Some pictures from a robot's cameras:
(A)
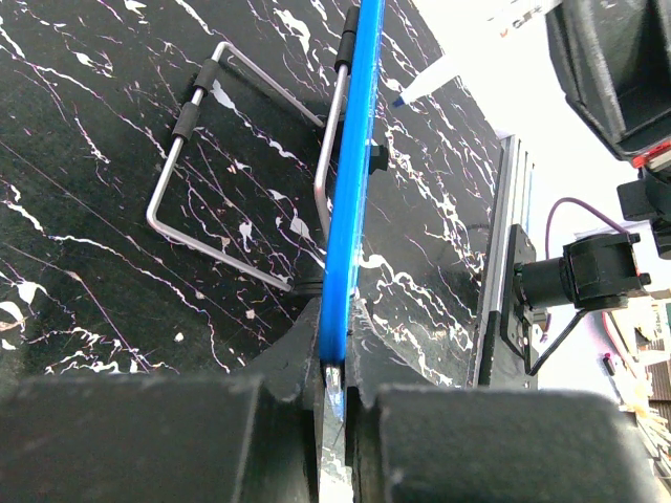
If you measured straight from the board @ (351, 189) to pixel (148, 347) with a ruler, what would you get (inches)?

around 6.6 inches

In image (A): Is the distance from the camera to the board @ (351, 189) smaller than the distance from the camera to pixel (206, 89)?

yes

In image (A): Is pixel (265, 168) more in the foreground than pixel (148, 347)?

no

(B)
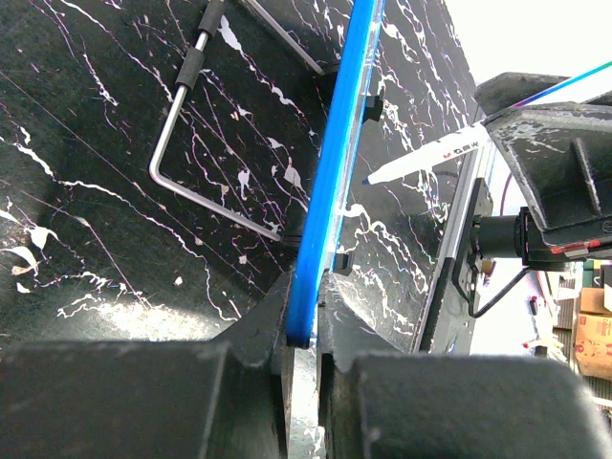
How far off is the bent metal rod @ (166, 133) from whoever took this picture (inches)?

around 8.6 inches

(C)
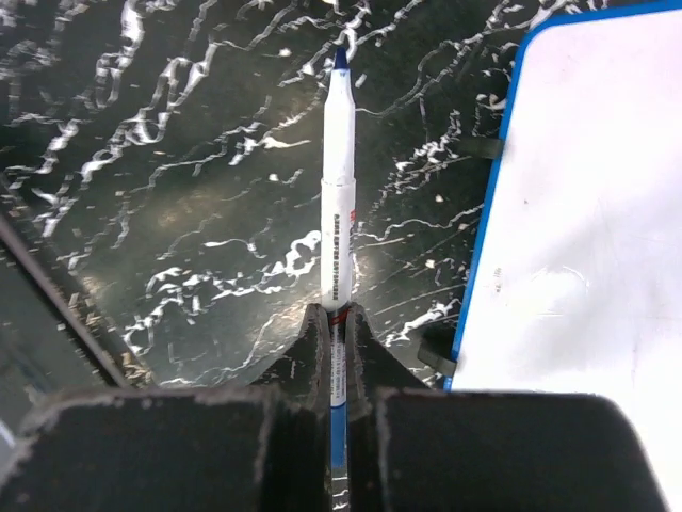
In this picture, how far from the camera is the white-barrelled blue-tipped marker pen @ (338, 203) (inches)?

around 4.5 inches

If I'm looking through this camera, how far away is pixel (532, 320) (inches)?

around 10.3 inches

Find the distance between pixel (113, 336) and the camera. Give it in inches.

around 14.7 inches

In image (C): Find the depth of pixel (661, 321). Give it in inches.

around 8.5 inches

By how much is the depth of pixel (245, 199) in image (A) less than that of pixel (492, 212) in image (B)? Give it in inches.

14.2 inches

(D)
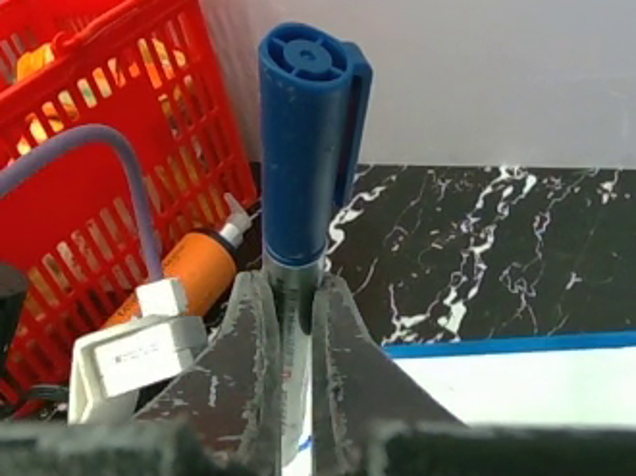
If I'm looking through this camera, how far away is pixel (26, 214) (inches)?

around 21.7 inches

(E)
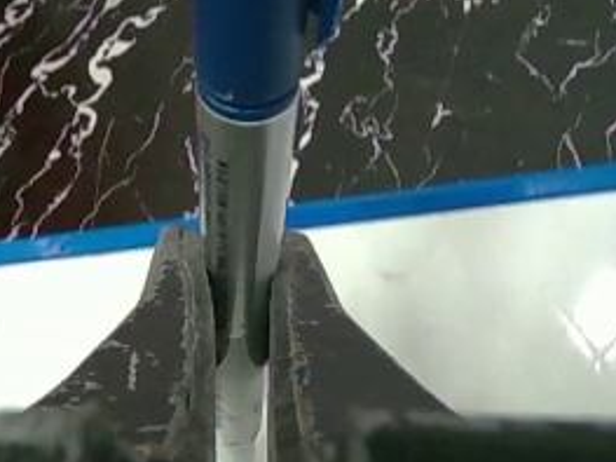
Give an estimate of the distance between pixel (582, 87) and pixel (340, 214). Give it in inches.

around 11.0 inches

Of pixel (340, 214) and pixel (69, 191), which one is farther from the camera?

pixel (69, 191)

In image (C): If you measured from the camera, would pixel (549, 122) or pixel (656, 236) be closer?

pixel (656, 236)

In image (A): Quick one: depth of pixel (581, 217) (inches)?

around 33.5 inches

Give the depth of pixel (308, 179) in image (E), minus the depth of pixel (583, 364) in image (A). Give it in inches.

-10.1 inches

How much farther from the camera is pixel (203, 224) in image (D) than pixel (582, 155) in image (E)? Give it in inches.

10.6 inches

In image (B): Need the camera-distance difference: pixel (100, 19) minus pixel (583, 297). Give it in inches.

around -134.1 inches

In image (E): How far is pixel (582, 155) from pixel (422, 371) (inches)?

around 9.7 inches

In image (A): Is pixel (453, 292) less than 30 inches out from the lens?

yes

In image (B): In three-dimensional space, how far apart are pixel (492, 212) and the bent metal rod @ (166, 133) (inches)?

around 23.1 inches

